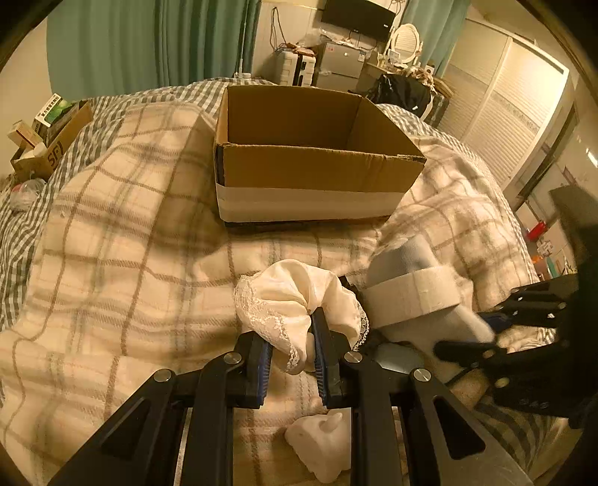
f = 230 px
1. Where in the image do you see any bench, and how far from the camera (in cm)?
The camera can't see the bench from here.
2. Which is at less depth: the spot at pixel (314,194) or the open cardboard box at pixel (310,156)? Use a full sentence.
Measured from the camera, the closer of the spot at pixel (314,194) and the open cardboard box at pixel (310,156) is the open cardboard box at pixel (310,156).
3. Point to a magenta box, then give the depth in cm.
I can't spot any magenta box.
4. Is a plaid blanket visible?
yes
